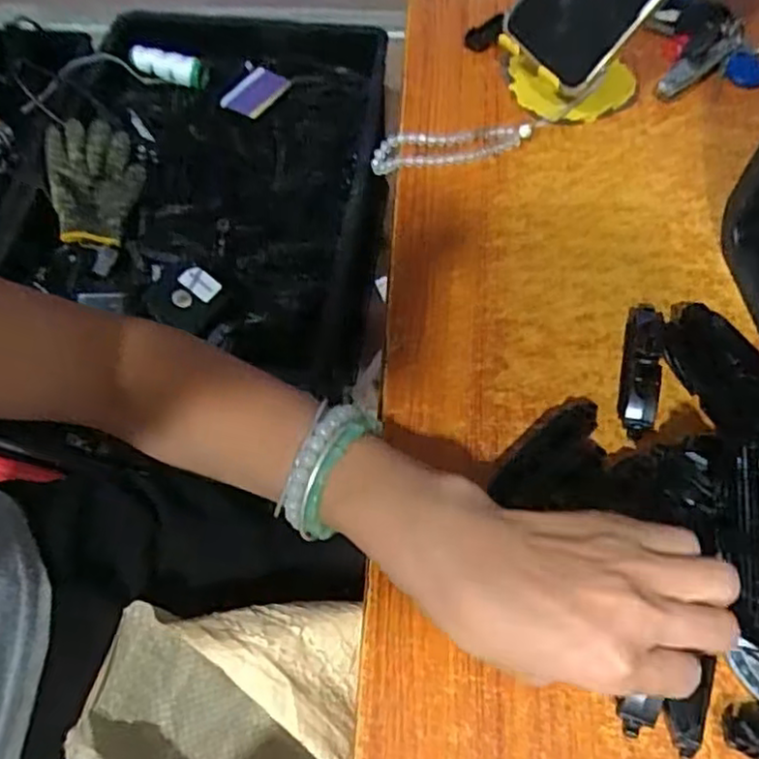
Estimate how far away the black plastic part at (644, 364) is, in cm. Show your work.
Opposite edges: (647, 304), (635, 441)
Real size ≈ 7.7 cm
Size in pixels = √((647 - 635)² + (441 - 304)²) = 138 px
Focal length ≈ 690 px
Depth = focal length × real size / size in pixels = 690 × 7.7 / 138 = 38.5 cm
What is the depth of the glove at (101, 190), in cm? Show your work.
Opposite edges: (95, 119), (95, 243)
Real size ≈ 16.2 cm
Size in pixels = 243 - 119 = 124 px
Depth = focal length × real size / size in pixels = 690 × 16.2 / 124 = 90.1 cm
